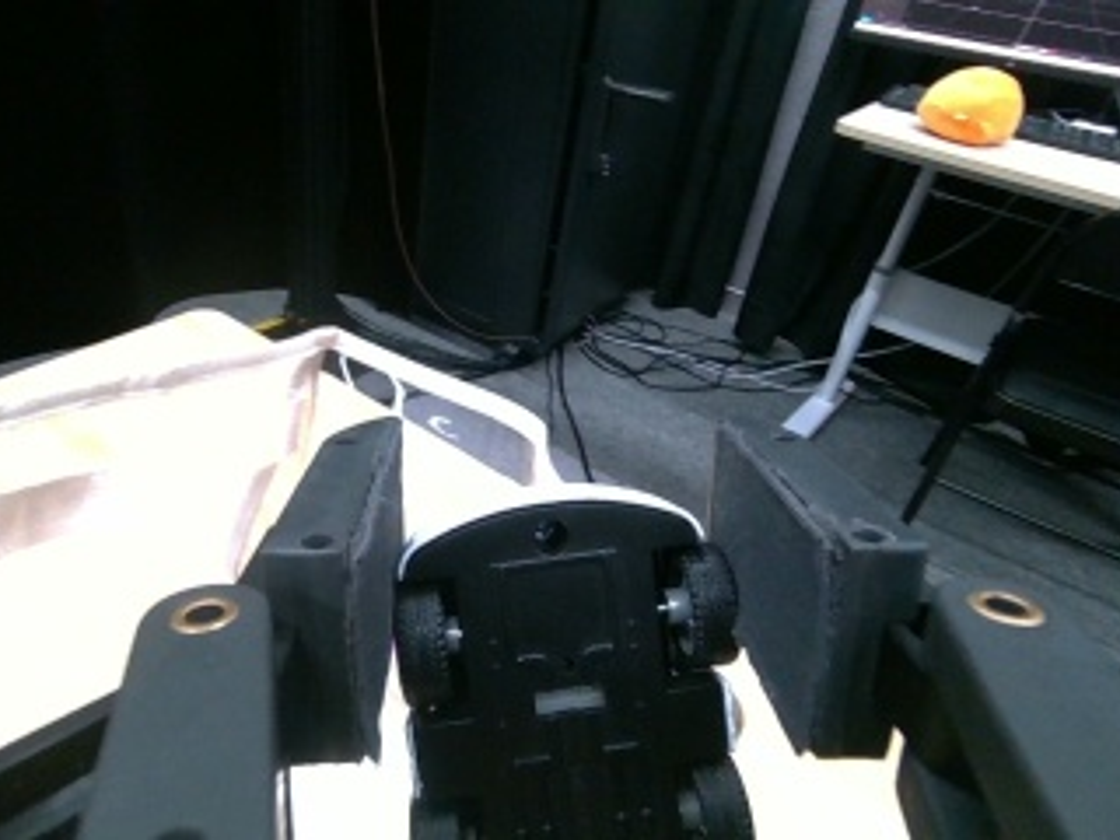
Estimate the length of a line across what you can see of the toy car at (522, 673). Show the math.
Actual span ≈ 3.7 cm
Opposite edges: (403, 679), (710, 666)
Apparent span = √((710 − 403)² + (679 − 666)²) = 307 px
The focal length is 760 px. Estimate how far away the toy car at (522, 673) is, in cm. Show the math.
Distance = focal length × actual span / apparent span = 760 × 3.7 / 307 = 9.2 cm
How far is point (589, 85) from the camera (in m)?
1.43
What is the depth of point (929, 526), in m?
1.52
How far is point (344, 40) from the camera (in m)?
1.39
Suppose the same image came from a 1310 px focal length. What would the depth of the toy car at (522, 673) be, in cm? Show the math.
Distance = focal length × actual span / apparent span = 1310 × 3.7 / 307 = 15.8 cm
